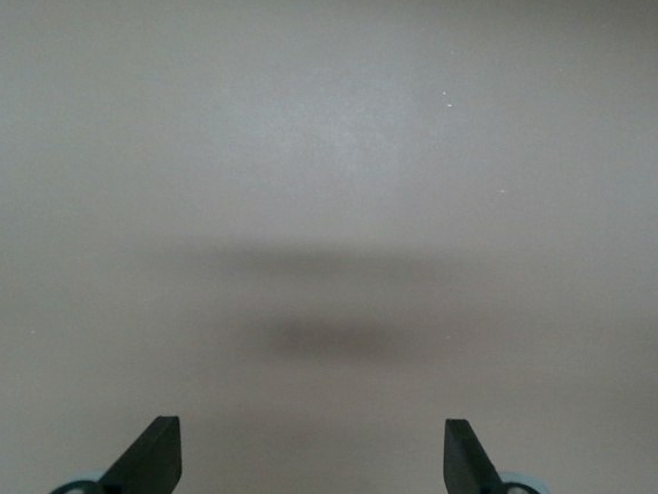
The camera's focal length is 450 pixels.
distance from camera to pixel (311, 73)? (in centimeters)
43.5
Camera-to-pixel (619, 161) range? (in centimeters)
43.8
Less than 77cm from the camera: is that where pixel (14, 348) is?
yes
i need the depth for pixel (429, 241)
(in centimeters)
45.3
How far from the camera would you say pixel (110, 439) is? (in centimeters)
49.6
what depth is pixel (119, 140) at
(in centimeters)
44.5
